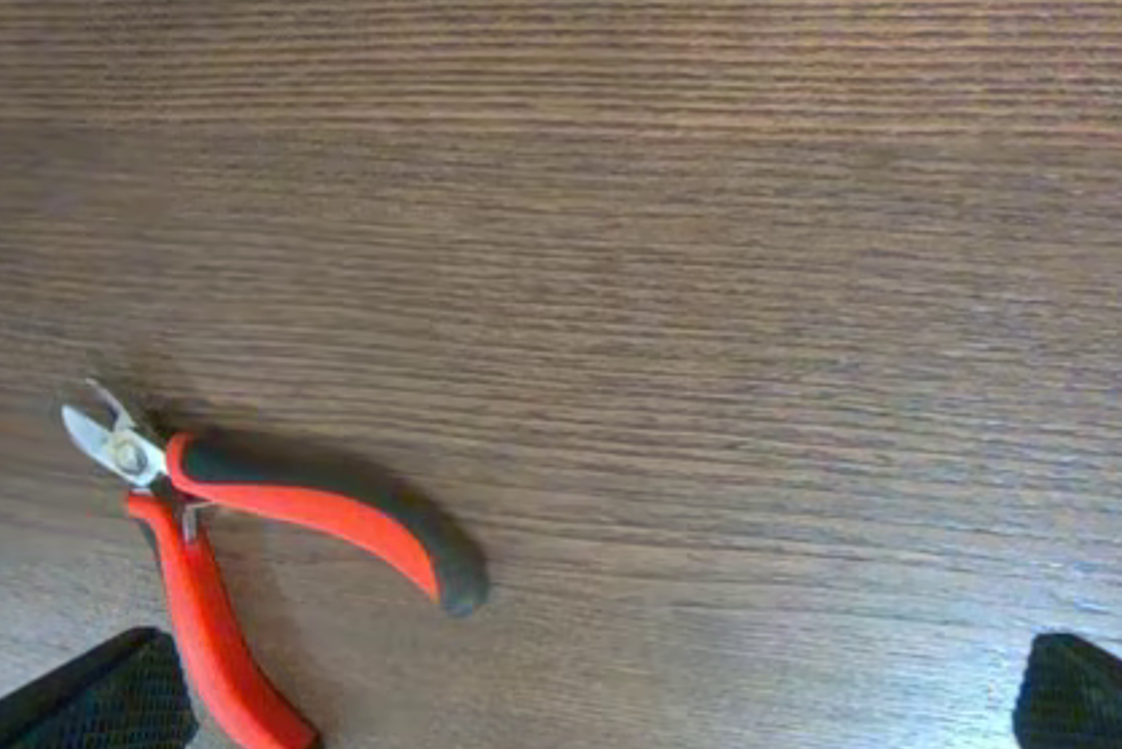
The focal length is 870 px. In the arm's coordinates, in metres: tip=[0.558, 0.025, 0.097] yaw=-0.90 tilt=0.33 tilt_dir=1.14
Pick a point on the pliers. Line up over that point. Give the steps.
Pliers: at (181, 473)
Going straight down, the gripper lands at: (664, 450)
Offset right in the image: about -0.112 m
Offset up in the image: about -0.009 m
Image right, in the arm's axes = (cos(yaw), sin(yaw)) = (cos(-0.90), sin(-0.90)) = (0.622, -0.783)
Image up, in the arm's axes = (-sin(yaw), cos(yaw)) = (0.783, 0.622)
Move = offset right * image right + offset up * image up = -0.112 * (0.622, -0.783) + (-0.009) * (0.783, 0.622) = (-0.077, 0.082) m
New position = tip + move = (0.558, 0.025) + (-0.077, 0.082) = (0.481, 0.107) m
Distance to move = sqrt((-0.077)^2 + 0.082^2) = 0.112 m
Lined up to begin with (within 0.02 m)? 0.112 >= 0.02, so no
